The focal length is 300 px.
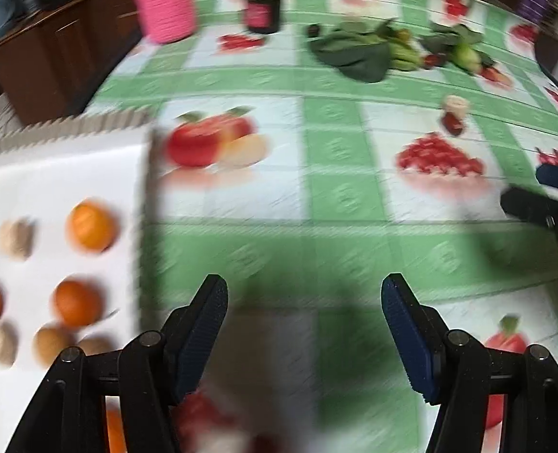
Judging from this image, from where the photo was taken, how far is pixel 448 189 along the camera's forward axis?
0.689ft

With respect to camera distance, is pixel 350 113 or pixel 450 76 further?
pixel 450 76

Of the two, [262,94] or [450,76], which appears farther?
[450,76]

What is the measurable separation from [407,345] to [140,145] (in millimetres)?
230

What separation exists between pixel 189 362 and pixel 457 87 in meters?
0.392

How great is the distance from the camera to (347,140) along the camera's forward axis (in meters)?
0.235

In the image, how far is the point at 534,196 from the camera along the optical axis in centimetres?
11.7

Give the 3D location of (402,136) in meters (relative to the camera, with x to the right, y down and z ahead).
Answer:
(0.110, -0.079, 0.239)

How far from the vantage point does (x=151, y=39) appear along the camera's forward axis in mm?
332

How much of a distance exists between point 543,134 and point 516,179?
0.146 m

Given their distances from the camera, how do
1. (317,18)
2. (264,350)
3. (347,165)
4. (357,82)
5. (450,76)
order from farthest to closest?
(317,18), (450,76), (357,82), (347,165), (264,350)

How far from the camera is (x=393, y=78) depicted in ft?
0.952

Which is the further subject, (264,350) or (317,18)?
(317,18)

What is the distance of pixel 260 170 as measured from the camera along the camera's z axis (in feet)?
0.716

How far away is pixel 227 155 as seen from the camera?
22.6 cm

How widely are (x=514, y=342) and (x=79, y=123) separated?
1.204 feet

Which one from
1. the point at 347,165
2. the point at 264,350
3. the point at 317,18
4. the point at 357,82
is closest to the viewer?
the point at 264,350

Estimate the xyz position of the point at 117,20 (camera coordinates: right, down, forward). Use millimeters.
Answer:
(-717, -844, 899)

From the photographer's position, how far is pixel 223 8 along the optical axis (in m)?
0.401

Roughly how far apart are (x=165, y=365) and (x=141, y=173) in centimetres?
14.0

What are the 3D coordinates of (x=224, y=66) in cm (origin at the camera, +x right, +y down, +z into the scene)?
(-6.5, -17.8, 29.6)

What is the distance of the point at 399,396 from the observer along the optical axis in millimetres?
136

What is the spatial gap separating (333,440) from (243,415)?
0.162 ft
